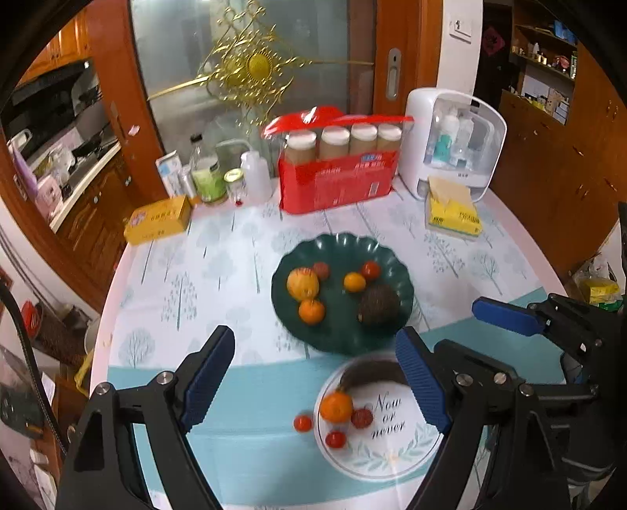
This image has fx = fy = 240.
Question: Find the distance between point x=394, y=135 and the camera.
Options: 1.274 m | 0.752 m | 0.262 m | 0.444 m
Answer: 0.444 m

Question: Find the distance between point x=229, y=145 and the camera.
Options: 2.312 m | 0.491 m | 0.227 m | 1.066 m
Answer: 0.491 m

Question: Find the distance between point x=277, y=136 and the camera.
Options: 0.384 m | 1.307 m | 0.709 m
Answer: 0.384 m

